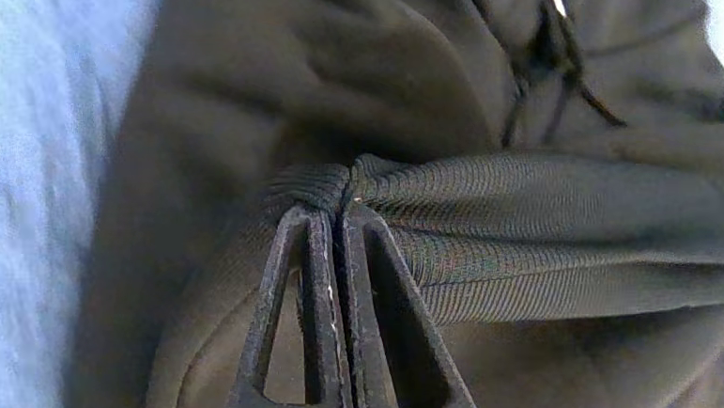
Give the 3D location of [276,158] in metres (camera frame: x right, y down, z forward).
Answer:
(-0.030, -0.015, 0.204)

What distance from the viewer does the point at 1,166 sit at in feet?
0.571

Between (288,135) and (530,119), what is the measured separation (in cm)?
12.8

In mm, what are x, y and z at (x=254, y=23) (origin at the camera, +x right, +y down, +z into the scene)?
(-35, -58, 196)

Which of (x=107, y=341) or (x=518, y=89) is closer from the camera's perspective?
(x=107, y=341)

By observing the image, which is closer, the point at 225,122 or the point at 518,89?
the point at 225,122

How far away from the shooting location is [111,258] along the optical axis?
187 mm

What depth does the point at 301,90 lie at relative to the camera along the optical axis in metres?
0.204

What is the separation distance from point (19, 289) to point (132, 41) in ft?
0.286

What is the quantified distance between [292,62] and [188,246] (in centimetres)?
7.0

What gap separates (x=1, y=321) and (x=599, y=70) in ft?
0.895

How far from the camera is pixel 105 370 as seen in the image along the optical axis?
191 mm

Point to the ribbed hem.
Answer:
[520,220]

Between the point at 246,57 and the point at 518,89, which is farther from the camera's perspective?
the point at 518,89

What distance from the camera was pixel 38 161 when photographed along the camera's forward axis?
0.179 m

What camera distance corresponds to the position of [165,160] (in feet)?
0.624

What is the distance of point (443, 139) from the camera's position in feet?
0.776

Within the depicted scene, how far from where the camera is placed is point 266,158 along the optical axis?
0.202 metres
